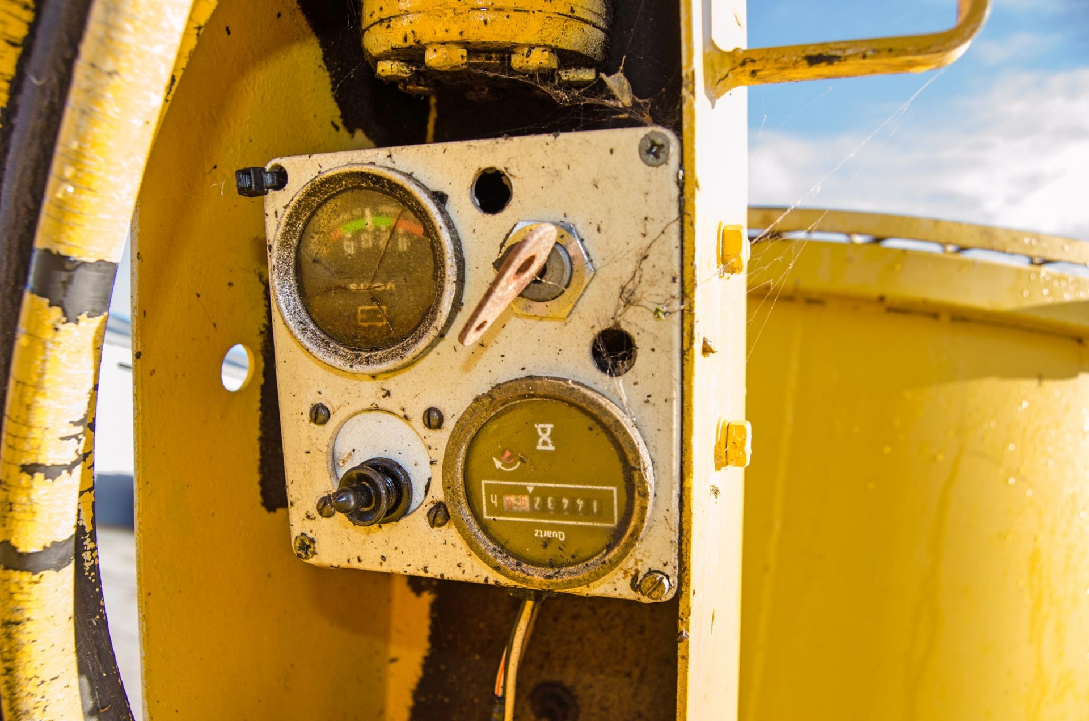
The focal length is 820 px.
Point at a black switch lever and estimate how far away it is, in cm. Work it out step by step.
Position in the image: (370, 493)
Endpoints: (318, 510), (410, 481)
Size in the image = sqrt((410 - 318)**2 + (510 - 481)**2) = 96 px
Actual size ~ 2.7 cm
Distance = focal length * actual size / size in the image = 820 * 2.7 / 96 = 23.1 cm
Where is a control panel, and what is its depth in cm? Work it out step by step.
Position in the image: (484, 359)
Endpoints: (444, 144), (526, 585)
Size in the image = sqrt((526 - 444)**2 + (585 - 144)**2) = 449 px
Actual size ~ 11.9 cm
Distance = focal length * actual size / size in the image = 820 * 11.9 / 449 = 21.7 cm
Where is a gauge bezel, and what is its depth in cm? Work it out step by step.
Position in the image: (619, 439)
Endpoints: (486, 393), (612, 570)
Size in the image = sqrt((612 - 486)**2 + (570 - 393)**2) = 217 px
Actual size ~ 5.6 cm
Distance = focal length * actual size / size in the image = 820 * 5.6 / 217 = 21.2 cm
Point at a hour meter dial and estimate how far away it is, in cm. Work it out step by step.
Position in the image: (548, 481)
Endpoints: (482, 396), (613, 566)
Size in the image = sqrt((613 - 482)**2 + (566 - 396)**2) = 215 px
Actual size ~ 5.6 cm
Distance = focal length * actual size / size in the image = 820 * 5.6 / 215 = 21.4 cm
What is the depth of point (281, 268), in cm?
23.7
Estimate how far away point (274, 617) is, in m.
0.266
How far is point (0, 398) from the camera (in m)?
0.153
